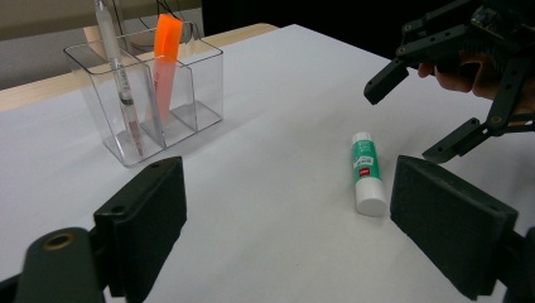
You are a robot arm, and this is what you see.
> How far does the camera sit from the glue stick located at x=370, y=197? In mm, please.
239 millimetres.
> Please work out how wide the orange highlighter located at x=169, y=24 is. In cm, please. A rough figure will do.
2 centimetres.
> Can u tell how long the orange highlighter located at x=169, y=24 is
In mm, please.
81 millimetres.
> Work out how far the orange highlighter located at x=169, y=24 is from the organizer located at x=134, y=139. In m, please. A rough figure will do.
0.11 metres.
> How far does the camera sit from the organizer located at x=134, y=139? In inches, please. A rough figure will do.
10 inches.
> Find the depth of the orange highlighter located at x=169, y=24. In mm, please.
253 millimetres.
